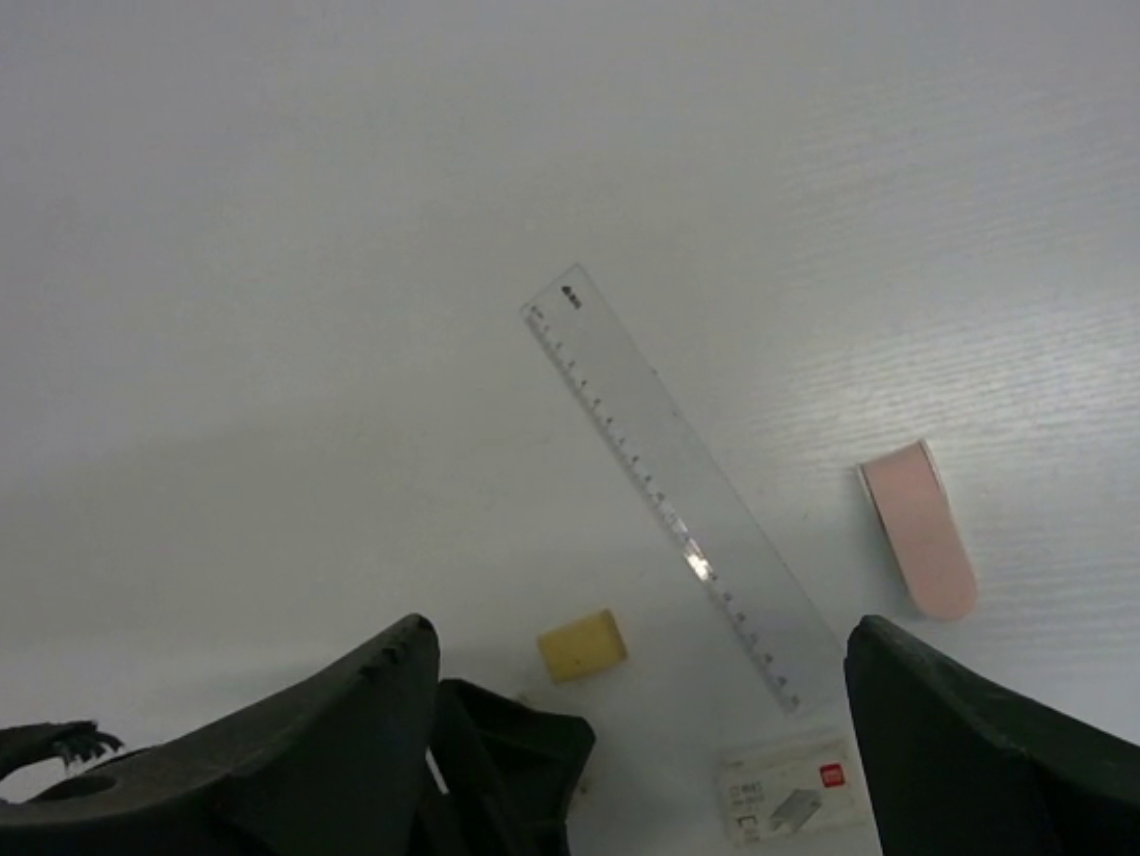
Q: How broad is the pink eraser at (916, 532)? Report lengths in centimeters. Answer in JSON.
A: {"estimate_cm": 2.4}
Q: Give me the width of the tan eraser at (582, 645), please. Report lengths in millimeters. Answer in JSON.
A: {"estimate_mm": 23}
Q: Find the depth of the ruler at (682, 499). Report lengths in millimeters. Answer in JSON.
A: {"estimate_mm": 339}
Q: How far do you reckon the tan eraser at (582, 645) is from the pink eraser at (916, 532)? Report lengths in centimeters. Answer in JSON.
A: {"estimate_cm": 14.2}
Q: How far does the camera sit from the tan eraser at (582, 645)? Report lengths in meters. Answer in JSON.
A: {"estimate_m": 0.340}
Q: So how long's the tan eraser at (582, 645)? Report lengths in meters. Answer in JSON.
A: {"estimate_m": 0.036}
